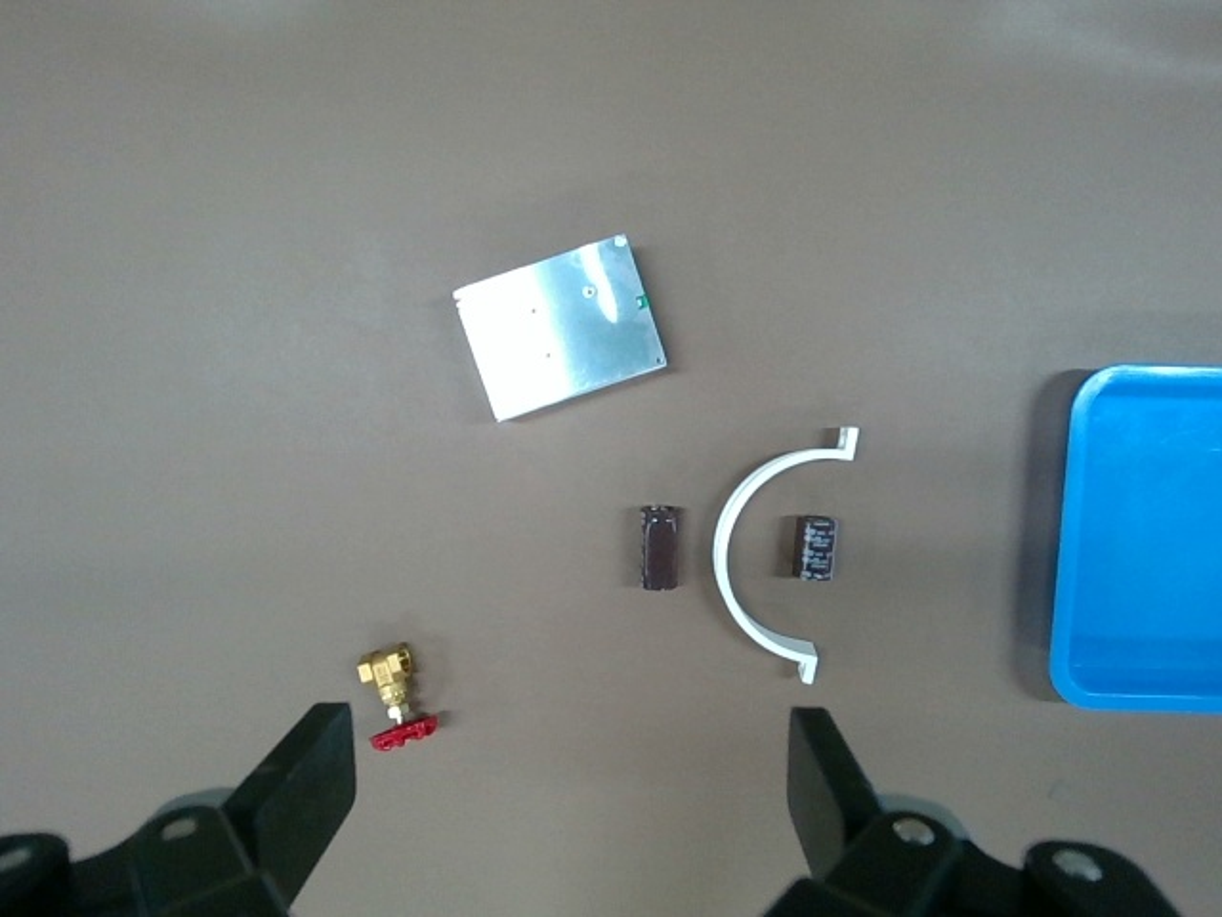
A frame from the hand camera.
Vertical direction of the bright-blue tray at pixel (1138, 568) from the silver plate at pixel (562, 329) in the frame: down
The side of the image the white curved clamp must move toward to reach the bright-blue tray at pixel (1138, 568) is the right.
Measured against the white curved clamp, the silver plate at pixel (562, 329) falls to the left in the image.
Vertical direction in the photo, the white curved clamp to the silver plate at pixel (562, 329): up.
